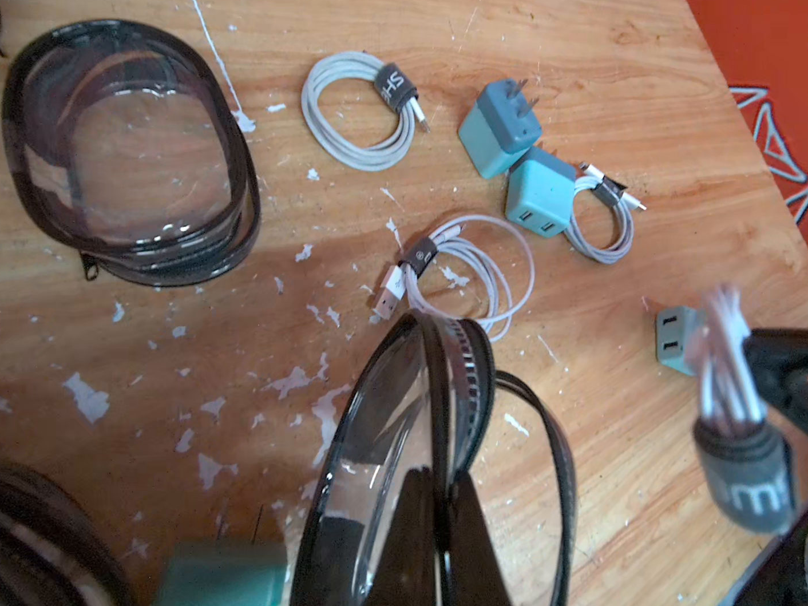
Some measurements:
The blurred teal adapter at <225, 583> and the ported adapter at <539, 198> differ in depth, and the closer of them is the blurred teal adapter.
Measured across, the ported adapter at <539, 198> comes to 4.7 cm.
The ported adapter at <539, 198> lies at a distance from the pronged adapter at <497, 126> of about 5.1 cm.
